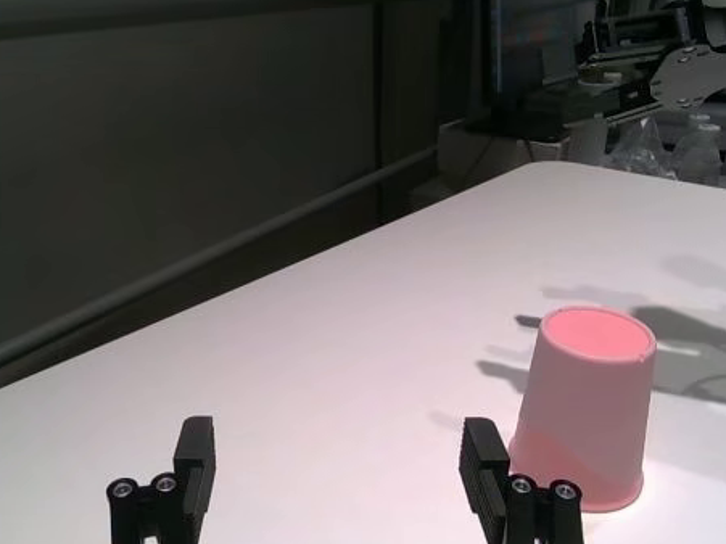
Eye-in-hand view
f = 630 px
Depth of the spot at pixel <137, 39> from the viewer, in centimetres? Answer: The scene depth at the spot at pixel <137, 39> is 90.9 centimeters.
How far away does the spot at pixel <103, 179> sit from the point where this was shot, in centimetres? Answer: The image puts the spot at pixel <103, 179> at a depth of 91.9 centimeters.
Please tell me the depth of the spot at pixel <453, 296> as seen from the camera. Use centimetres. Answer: In this image, the depth of the spot at pixel <453, 296> is roughly 52.8 centimeters.
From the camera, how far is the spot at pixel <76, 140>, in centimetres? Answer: The distance from the camera to the spot at pixel <76, 140> is 86.4 centimeters.
